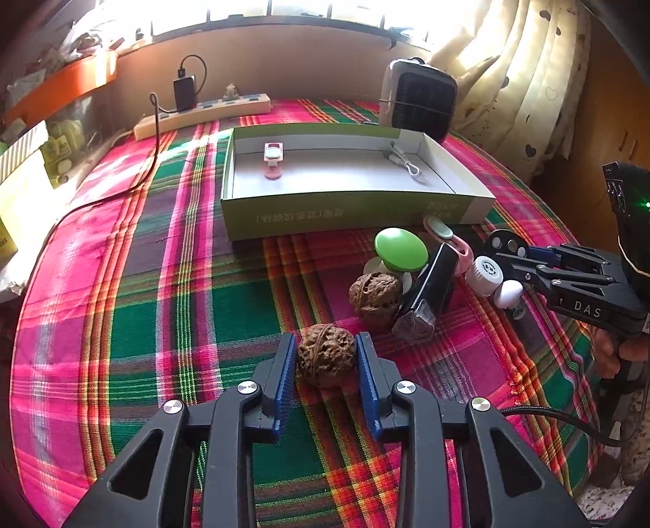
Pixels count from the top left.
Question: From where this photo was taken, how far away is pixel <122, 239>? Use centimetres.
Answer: The camera is 16.1 centimetres from pixel <122, 239>.

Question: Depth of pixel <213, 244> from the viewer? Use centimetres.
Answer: About 16.6 centimetres.

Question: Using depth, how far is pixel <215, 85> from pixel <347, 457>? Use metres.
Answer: About 0.664 metres apart.

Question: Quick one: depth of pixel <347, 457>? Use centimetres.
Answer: I'd say 9.6 centimetres.

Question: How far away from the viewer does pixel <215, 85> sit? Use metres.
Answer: Pixel <215, 85> sits about 0.408 metres away.

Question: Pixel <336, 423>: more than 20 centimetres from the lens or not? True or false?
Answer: False

